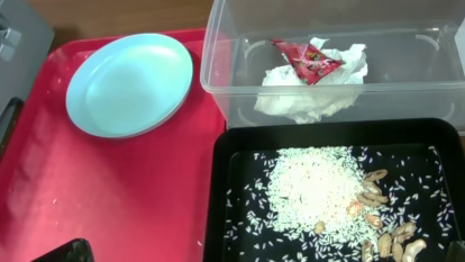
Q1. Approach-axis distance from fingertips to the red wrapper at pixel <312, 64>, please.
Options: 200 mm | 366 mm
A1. 366 mm

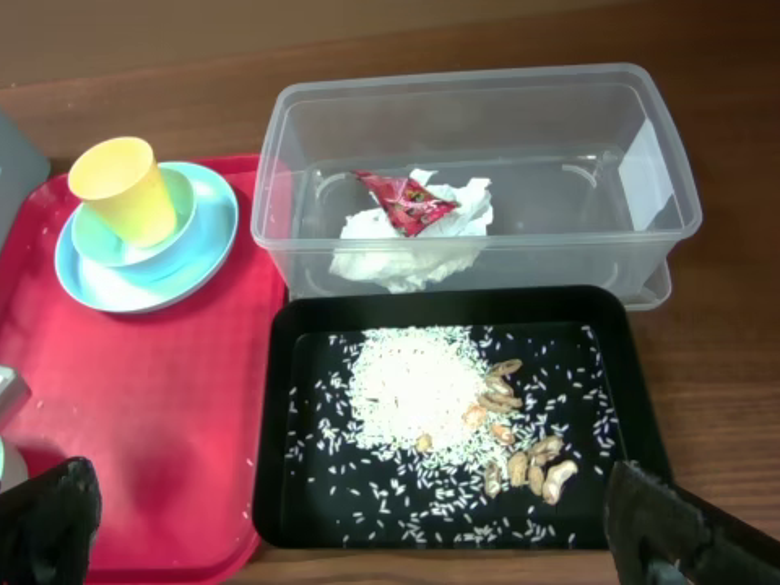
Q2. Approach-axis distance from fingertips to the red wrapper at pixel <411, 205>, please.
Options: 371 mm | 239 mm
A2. 371 mm

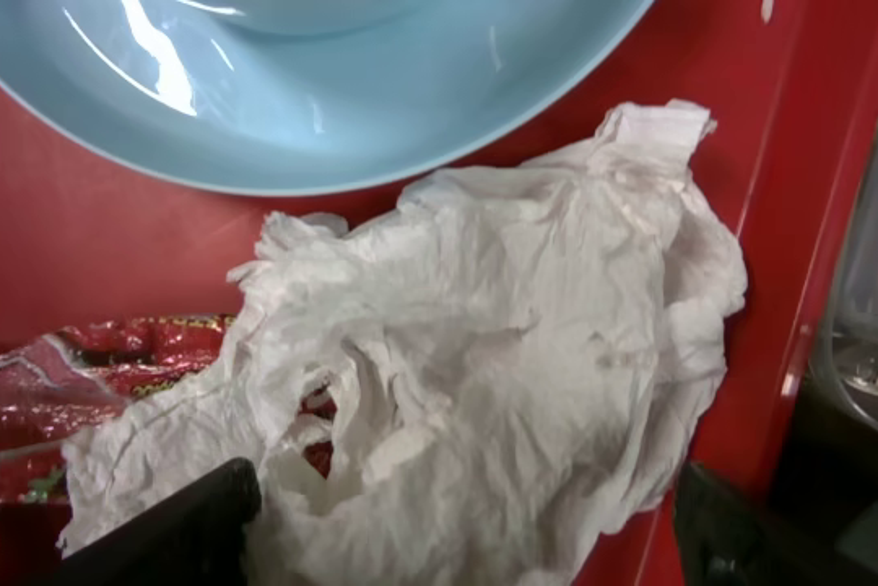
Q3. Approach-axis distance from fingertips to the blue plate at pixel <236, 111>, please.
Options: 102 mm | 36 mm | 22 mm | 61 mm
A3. 61 mm

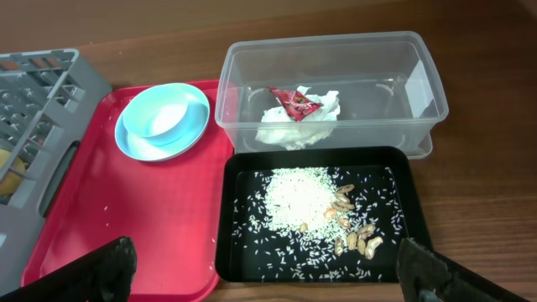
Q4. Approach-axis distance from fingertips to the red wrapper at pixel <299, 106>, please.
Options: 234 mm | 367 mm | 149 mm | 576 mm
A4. 367 mm

